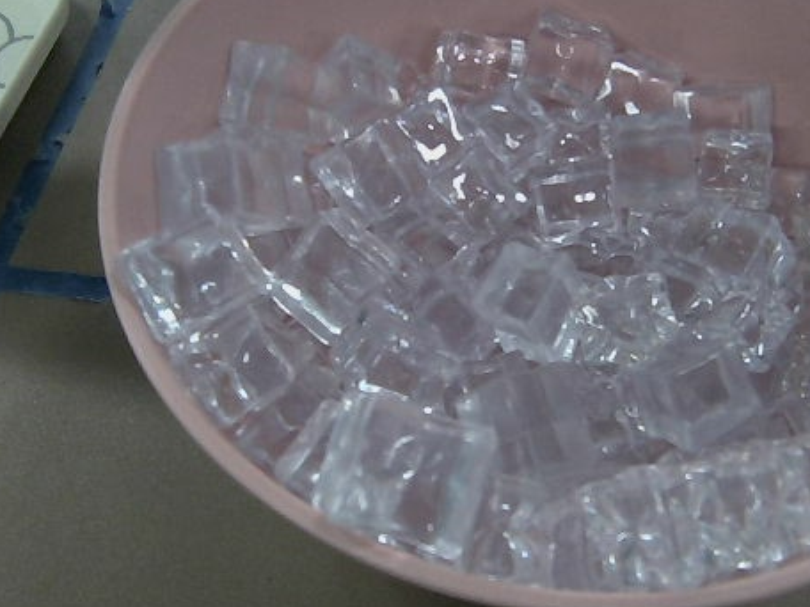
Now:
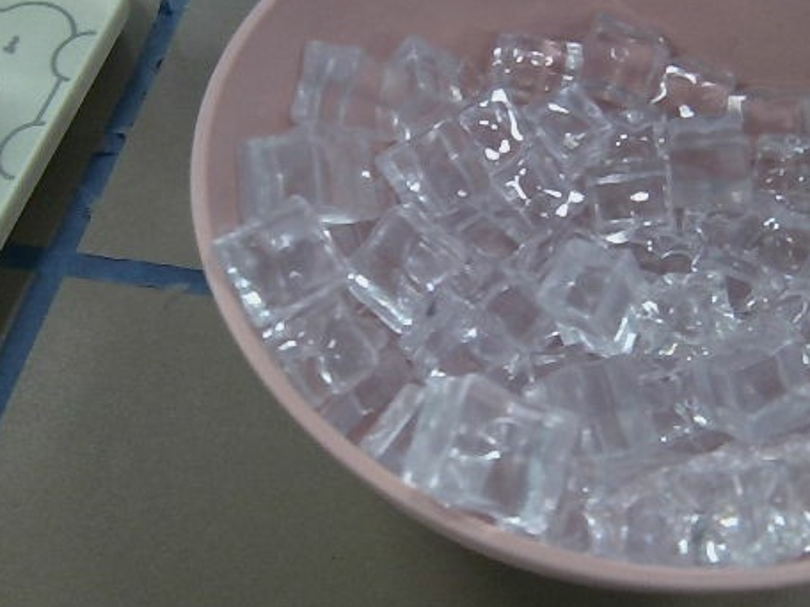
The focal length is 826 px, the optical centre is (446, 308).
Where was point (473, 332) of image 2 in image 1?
[404, 342]
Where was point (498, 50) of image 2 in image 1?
[440, 48]
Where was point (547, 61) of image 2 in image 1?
[490, 59]
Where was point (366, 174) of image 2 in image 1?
[298, 179]
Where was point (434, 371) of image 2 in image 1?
[361, 383]
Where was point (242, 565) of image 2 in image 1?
[174, 589]
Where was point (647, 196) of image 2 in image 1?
[593, 196]
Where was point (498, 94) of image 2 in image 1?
[436, 94]
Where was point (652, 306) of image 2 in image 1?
[592, 310]
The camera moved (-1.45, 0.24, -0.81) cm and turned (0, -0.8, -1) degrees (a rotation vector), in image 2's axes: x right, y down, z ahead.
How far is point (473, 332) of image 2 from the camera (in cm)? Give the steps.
In image 1: (404, 342)
Lens distortion: small
Corrected for the turn = (404, 342) rotated by (0, 0.8, 1) degrees = (415, 341)
Shift in x = 415 − 473 = -58 px
Pixels from centre = 415 − 446 = -31 px
Depth = (focal length × move right − pixels from centre × move ahead) / shift = (826 × (-1.45) − (-31) × (-0.81)) / (-58) = (-1197.7 − 25.11) / (-58) = -1222.81 / (-58) = 21.1 cm
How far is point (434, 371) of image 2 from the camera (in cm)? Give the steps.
In image 1: (361, 383)
Lens distortion: small
Corrected for the turn = (361, 383) rotated by (0, 0.8, 1) degrees = (371, 382)
Shift in x = 371 − 434 = -63 px
Pixels from centre = 371 − 446 = -75 px
Depth = (focal length × move right − pixels from centre × move ahead) / shift = (826 × (-1.45) − (-75) × (-0.81)) / (-63) = (-1197.7 − 60.75) / (-63) = -1258.45 / (-63) = 20.0 cm
